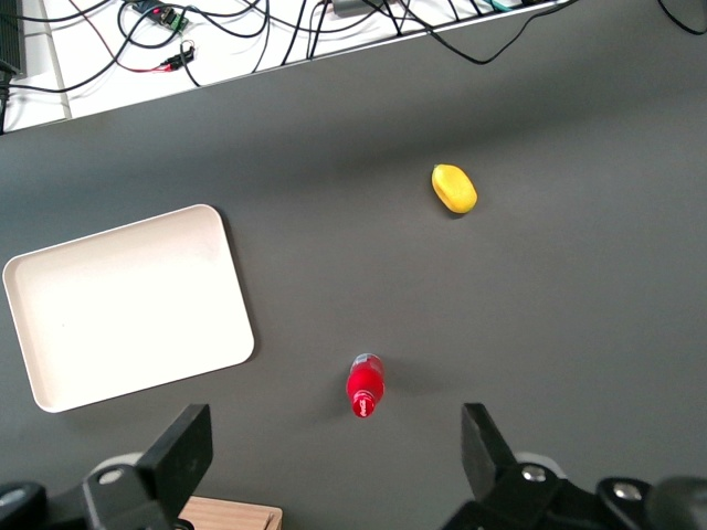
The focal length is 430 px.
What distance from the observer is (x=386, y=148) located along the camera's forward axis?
0.688 meters

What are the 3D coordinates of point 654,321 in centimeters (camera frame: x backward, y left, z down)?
(-67.5, -47.4, 9.0)

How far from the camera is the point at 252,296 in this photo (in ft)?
2.246

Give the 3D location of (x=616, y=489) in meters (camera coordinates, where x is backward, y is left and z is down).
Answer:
(-0.088, -0.054, 0.047)

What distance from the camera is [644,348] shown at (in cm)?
67.5

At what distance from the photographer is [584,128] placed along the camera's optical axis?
68.4cm

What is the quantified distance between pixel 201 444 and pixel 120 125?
718 mm

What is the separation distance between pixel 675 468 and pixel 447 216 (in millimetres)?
538

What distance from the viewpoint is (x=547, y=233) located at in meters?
0.681

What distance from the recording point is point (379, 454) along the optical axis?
2.219ft

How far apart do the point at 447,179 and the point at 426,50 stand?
0.226 metres

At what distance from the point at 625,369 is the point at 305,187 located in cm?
59.1

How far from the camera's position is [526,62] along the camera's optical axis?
2.260 feet

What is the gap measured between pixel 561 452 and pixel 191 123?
0.800 m

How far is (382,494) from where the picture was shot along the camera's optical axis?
675 mm

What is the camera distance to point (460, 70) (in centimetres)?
69.0

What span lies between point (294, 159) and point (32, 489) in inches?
25.11

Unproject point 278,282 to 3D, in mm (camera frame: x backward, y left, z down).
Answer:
(-685, 128, 26)
